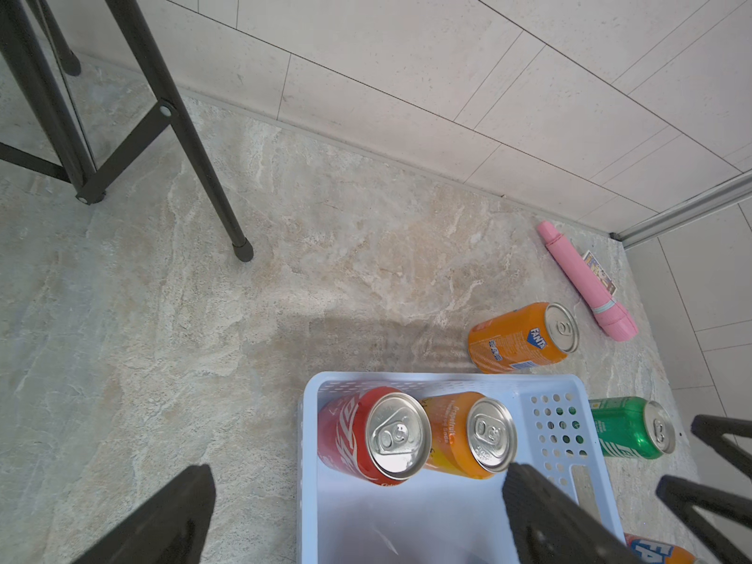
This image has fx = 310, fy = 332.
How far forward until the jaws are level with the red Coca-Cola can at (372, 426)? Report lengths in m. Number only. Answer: 0.092
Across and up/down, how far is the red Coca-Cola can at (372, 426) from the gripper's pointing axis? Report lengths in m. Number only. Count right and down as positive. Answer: [0.008, 0.083]
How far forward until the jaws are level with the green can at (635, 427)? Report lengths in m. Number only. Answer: 0.182
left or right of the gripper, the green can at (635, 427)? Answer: right
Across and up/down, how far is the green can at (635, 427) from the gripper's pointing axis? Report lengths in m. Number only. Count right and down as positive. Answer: [0.300, 0.186]
